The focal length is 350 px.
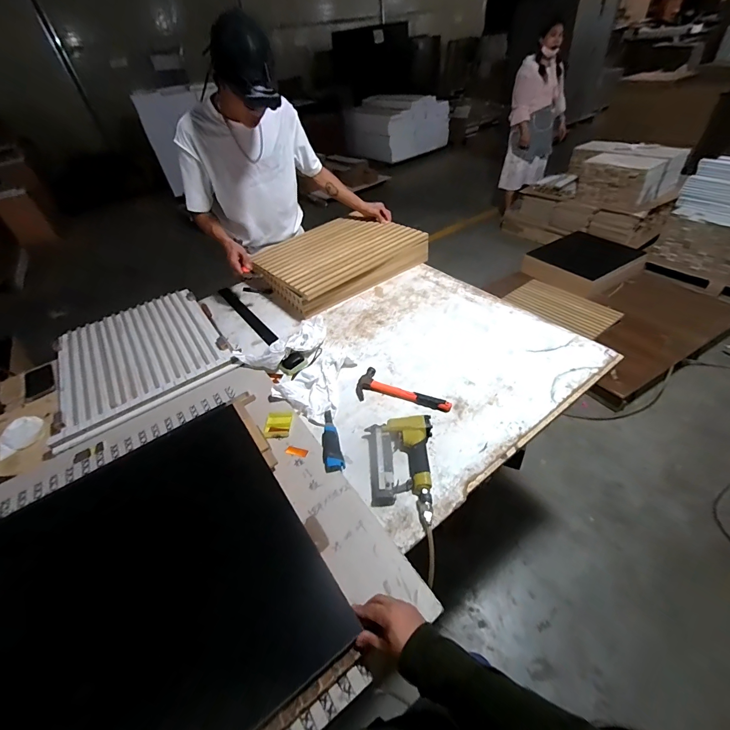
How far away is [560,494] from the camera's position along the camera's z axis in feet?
4.666

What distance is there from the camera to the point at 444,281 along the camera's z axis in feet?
4.312

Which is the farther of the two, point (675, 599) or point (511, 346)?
point (675, 599)

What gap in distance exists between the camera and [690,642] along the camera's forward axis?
3.717ft

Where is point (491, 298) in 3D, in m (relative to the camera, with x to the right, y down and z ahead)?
(0.436, -0.230, 1.214)

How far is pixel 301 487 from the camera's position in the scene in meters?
0.744

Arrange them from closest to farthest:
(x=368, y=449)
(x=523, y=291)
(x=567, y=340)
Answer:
(x=368, y=449)
(x=567, y=340)
(x=523, y=291)

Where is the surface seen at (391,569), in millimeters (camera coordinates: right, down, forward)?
(46, 352, 606)

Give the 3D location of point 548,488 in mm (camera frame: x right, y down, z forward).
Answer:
(787, 529, 1511)

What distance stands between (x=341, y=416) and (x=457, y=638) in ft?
3.027

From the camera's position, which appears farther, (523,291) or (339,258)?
(523,291)

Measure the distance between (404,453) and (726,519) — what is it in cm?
152.1

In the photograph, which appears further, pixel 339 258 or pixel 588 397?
pixel 588 397

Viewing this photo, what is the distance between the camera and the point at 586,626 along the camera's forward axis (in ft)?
3.888

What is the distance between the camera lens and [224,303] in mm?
1373

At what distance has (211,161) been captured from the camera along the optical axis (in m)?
1.252

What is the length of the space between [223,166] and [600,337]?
6.649 feet

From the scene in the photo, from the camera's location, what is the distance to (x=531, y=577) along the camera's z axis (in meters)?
1.264

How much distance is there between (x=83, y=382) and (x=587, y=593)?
181.2 centimetres

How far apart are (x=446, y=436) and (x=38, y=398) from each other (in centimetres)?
123.0

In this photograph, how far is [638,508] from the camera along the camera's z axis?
1.507 metres

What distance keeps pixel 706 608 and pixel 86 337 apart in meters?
2.346

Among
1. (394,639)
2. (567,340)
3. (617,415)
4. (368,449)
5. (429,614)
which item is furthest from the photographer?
(617,415)
